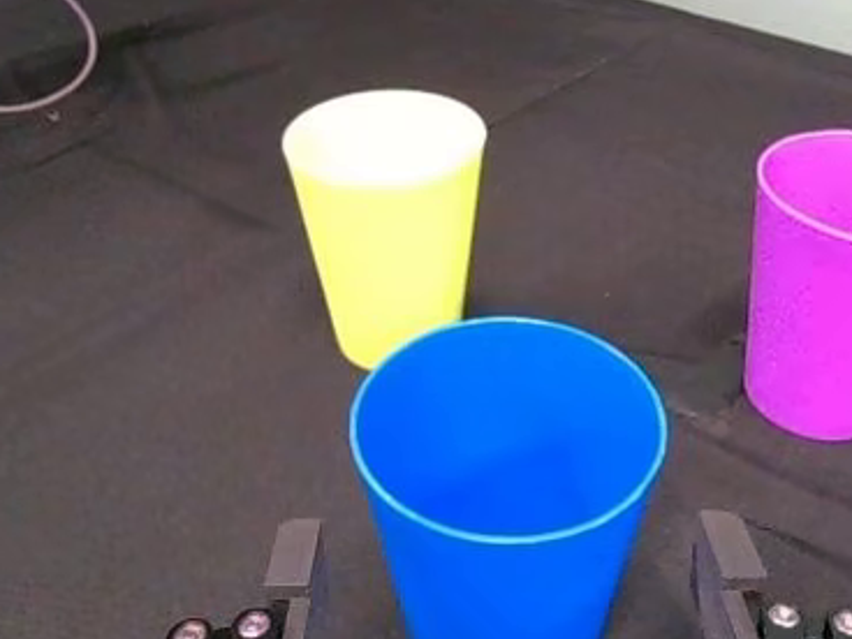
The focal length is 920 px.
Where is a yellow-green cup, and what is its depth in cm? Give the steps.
Pixel: (383, 160)
Edge pixels: (311, 244), (476, 197)
Size in the image = sqrt((476 - 311)**2 + (244 - 197)**2) = 172 px
Actual size ~ 5.5 cm
Depth = focal length * actual size / size in the image = 920 * 5.5 / 172 = 29.4 cm
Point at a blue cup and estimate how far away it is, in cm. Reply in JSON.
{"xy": [505, 436], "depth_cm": 22.6}
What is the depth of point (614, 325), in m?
0.34
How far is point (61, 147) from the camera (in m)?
0.46
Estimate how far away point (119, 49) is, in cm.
56.6
